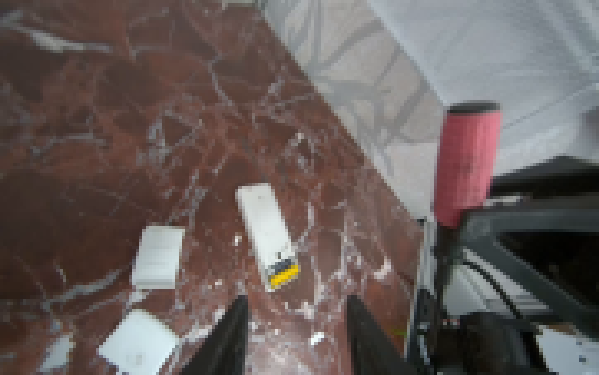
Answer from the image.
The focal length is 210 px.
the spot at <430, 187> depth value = 55.9 centimetres.
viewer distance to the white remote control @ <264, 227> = 27.4 centimetres.
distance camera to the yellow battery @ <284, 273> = 27.0 centimetres.
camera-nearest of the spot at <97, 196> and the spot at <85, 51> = The spot at <97, 196>.
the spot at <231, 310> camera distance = 8.2 centimetres.
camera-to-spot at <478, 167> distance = 9.1 centimetres.
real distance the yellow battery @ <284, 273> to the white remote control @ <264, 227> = 6.2 centimetres.
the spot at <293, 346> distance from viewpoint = 25.1 centimetres.
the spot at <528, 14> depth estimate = 33.7 centimetres.
